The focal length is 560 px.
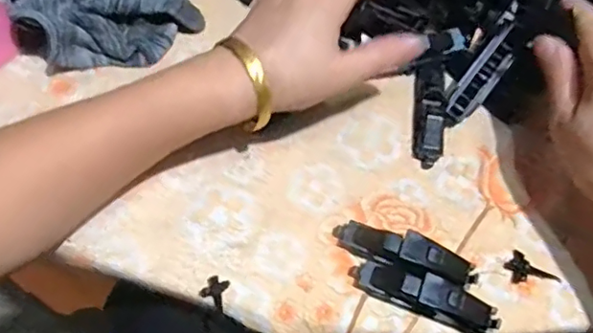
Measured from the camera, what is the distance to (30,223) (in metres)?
0.29

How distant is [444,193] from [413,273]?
0.07 meters

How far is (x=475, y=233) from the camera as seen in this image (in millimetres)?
348

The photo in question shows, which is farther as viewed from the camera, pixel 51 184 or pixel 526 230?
pixel 526 230

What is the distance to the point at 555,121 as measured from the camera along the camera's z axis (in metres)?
0.32

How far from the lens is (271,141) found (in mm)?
372

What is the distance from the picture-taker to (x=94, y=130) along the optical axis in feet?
0.97

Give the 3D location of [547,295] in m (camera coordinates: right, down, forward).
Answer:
(0.146, 0.075, 0.335)

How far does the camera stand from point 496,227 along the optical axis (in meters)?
0.35

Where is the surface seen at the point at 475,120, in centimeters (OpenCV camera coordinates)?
(12.0, -3.1, 38.3)

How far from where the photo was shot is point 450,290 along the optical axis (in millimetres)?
316

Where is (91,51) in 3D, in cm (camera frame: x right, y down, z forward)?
(-14.4, -8.1, 38.4)

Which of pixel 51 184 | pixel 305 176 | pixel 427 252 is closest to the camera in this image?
pixel 51 184

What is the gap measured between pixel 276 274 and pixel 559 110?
0.607 feet

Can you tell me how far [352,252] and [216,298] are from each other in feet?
0.28

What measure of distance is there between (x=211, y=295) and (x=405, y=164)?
150 millimetres

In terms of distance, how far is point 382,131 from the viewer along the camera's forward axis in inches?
14.94

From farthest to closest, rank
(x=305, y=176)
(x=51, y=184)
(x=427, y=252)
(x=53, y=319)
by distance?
1. (x=53, y=319)
2. (x=305, y=176)
3. (x=427, y=252)
4. (x=51, y=184)

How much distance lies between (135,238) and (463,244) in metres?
0.20

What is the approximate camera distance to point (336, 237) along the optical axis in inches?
13.57

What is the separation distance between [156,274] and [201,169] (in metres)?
0.07

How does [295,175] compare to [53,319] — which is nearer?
[295,175]

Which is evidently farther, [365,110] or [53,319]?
[53,319]
